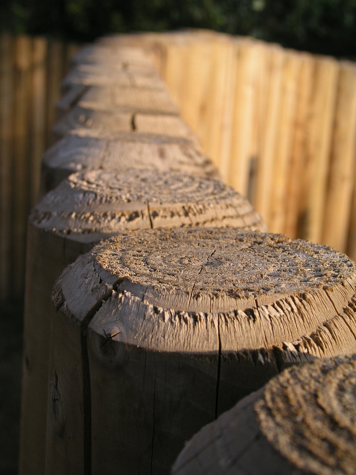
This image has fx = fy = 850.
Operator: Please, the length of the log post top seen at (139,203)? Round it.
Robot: About 4 inches.
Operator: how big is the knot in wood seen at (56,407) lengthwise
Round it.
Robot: About 1 inch.
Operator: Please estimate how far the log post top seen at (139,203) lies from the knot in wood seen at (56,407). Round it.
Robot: About 4 inches.
